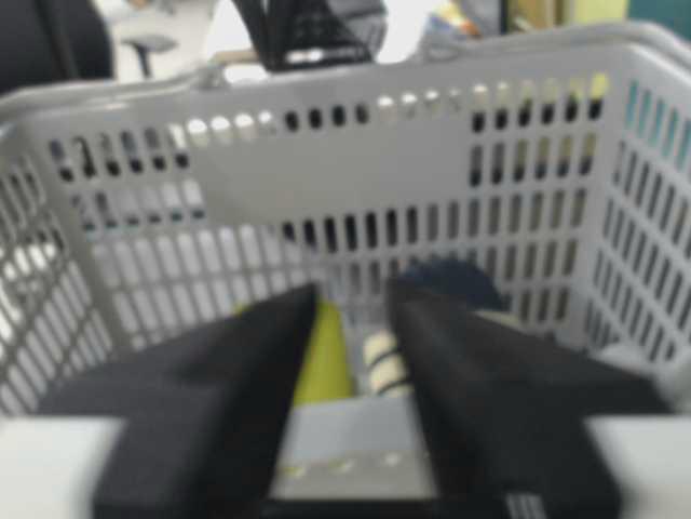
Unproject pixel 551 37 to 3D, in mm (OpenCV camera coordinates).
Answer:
(127, -141, 425)

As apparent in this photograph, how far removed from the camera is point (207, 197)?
1.559 feet

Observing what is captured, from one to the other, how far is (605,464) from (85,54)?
1.168 metres

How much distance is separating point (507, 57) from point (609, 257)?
152 millimetres

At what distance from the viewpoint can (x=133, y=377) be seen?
3.50 inches

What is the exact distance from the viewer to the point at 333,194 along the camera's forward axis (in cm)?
47.8

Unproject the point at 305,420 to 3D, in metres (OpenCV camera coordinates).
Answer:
(-0.011, 0.044, 0.204)

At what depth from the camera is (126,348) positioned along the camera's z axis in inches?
3.94

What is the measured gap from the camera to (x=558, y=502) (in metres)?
0.080

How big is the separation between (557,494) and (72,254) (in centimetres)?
44.8

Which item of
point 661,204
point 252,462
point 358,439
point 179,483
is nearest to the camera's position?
point 179,483

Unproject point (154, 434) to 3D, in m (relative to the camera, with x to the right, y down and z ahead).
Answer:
(-0.023, 0.020, 0.085)

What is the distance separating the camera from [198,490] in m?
0.082

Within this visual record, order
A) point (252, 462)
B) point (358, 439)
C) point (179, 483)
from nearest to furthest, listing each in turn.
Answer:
1. point (179, 483)
2. point (252, 462)
3. point (358, 439)

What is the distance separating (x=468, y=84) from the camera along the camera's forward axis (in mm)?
438

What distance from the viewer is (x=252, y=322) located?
129 mm

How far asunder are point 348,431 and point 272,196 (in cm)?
29.6

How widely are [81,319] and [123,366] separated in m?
0.406

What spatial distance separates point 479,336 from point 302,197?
1.209ft

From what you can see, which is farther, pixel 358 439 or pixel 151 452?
pixel 358 439

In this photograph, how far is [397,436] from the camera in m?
0.200

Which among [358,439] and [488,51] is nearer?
[358,439]
